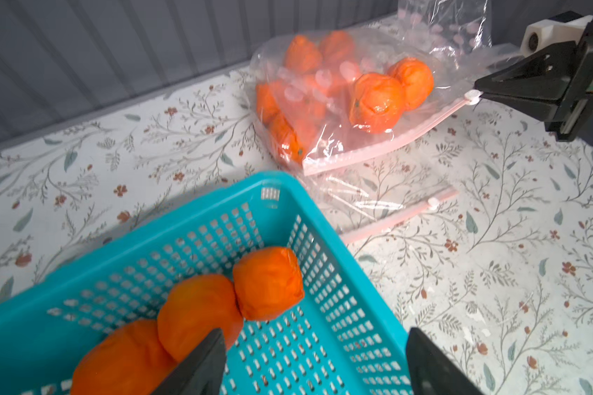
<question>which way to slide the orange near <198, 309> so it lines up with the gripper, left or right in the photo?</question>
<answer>Right.</answer>
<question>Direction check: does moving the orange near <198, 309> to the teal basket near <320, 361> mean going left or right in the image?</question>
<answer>Right.</answer>
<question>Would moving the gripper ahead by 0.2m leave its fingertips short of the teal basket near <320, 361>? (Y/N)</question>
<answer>N.</answer>
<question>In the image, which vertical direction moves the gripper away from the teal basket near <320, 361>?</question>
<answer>Up.</answer>
